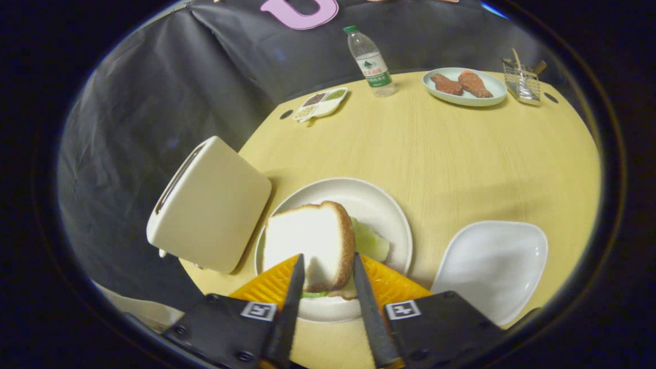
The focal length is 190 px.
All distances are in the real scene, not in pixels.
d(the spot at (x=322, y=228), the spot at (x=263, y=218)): 206 mm
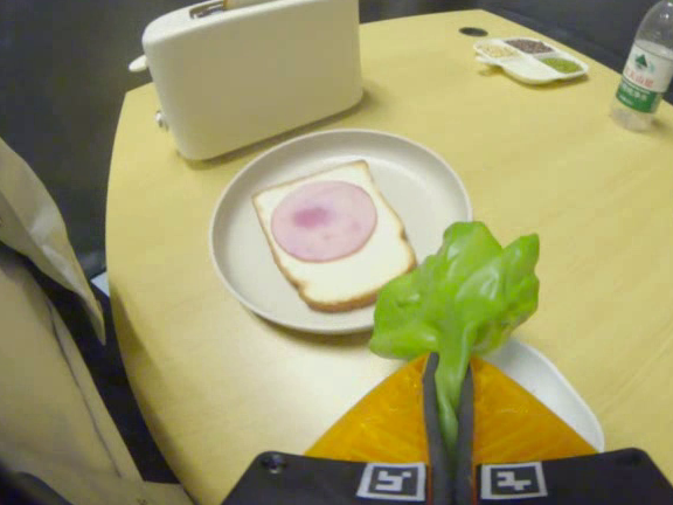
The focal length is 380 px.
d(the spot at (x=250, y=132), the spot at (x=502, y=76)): 347 mm
